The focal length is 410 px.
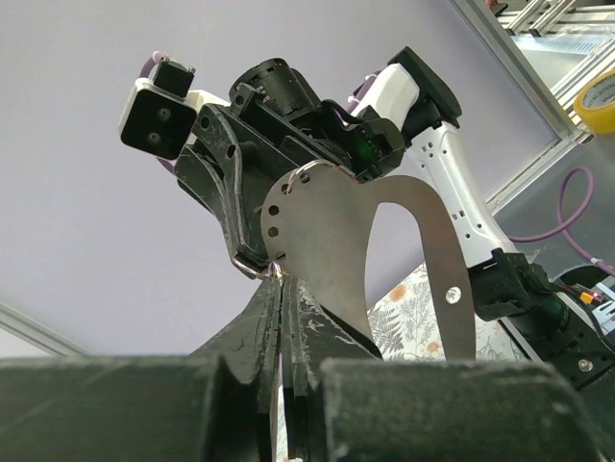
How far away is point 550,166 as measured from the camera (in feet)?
2.462

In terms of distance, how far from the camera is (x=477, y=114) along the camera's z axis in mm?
744

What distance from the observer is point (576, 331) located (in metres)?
0.517

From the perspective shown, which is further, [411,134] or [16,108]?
[16,108]

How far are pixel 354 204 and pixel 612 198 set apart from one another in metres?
0.594

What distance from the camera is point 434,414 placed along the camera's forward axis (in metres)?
0.031

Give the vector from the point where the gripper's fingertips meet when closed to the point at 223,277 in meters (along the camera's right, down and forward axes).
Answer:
(-0.168, 0.077, 0.705)

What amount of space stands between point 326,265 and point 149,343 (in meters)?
0.850

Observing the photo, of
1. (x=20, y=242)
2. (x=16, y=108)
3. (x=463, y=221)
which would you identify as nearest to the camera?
(x=463, y=221)

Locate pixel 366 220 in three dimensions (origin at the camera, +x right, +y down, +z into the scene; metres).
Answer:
(0.028, -0.005, 0.196)

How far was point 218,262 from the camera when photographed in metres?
0.838

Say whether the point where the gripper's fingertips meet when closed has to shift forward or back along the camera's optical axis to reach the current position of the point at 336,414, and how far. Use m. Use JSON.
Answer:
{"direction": "back", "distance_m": 0.116}

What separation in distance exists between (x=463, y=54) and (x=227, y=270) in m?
0.587

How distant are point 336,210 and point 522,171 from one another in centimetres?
72.2

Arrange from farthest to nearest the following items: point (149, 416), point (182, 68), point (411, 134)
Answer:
point (411, 134) → point (182, 68) → point (149, 416)

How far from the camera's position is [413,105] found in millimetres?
548

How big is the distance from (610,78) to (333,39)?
18.36 inches

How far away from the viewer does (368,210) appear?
0.197 m

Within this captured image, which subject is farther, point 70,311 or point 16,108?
point 70,311

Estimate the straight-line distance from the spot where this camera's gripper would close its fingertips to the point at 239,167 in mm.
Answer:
83

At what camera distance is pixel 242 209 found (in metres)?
0.188

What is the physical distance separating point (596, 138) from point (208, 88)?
2.162 feet

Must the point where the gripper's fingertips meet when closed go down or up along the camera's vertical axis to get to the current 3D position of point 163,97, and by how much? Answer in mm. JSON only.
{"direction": "up", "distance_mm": 104}

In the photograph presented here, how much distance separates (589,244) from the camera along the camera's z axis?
0.592 meters

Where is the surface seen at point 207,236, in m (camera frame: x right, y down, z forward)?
(-0.198, 0.011, 0.810)

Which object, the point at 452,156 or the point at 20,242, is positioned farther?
the point at 20,242

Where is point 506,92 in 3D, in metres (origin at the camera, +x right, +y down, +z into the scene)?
(0.347, -0.240, 0.730)
